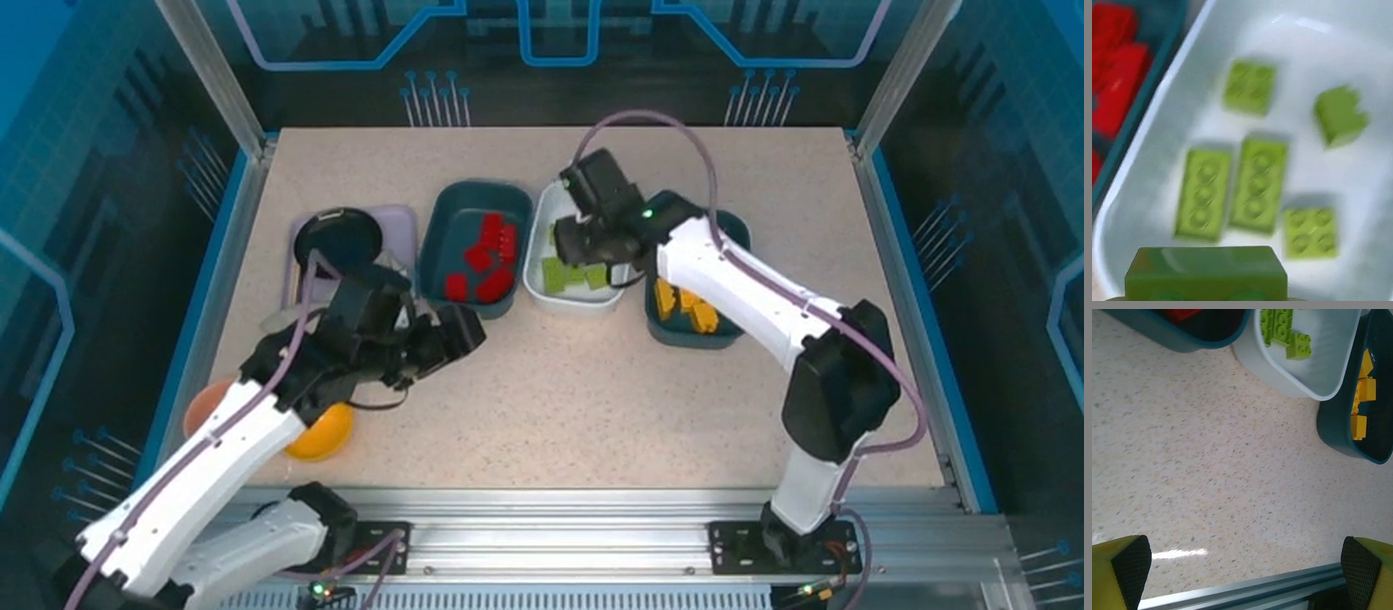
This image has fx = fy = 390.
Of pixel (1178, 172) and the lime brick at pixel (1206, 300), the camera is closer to the lime brick at pixel (1206, 300).
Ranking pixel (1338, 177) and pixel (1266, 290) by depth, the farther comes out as pixel (1338, 177).
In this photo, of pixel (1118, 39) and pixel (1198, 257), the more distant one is pixel (1118, 39).
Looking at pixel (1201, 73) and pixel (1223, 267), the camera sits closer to pixel (1223, 267).
